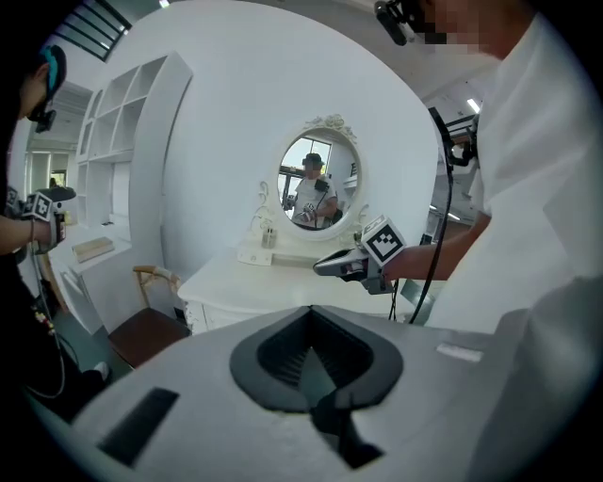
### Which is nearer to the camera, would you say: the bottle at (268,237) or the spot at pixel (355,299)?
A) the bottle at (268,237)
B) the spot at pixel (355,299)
B) the spot at pixel (355,299)

